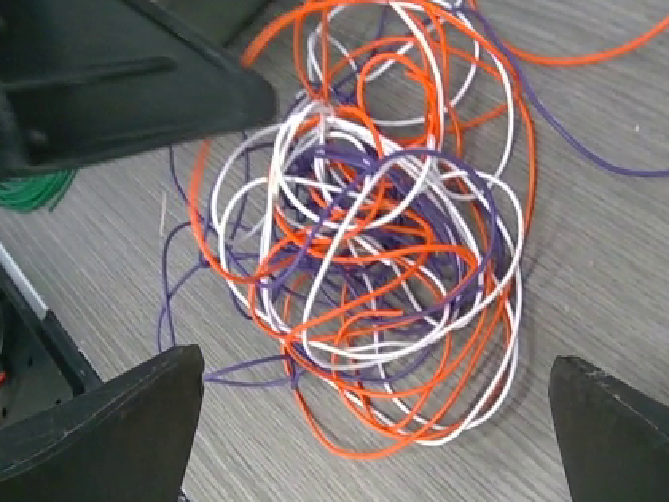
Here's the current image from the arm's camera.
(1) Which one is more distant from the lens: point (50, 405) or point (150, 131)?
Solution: point (50, 405)
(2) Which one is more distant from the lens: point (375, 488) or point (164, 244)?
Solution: point (164, 244)
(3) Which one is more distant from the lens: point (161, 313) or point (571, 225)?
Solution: point (161, 313)
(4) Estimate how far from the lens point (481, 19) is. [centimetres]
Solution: 25.3
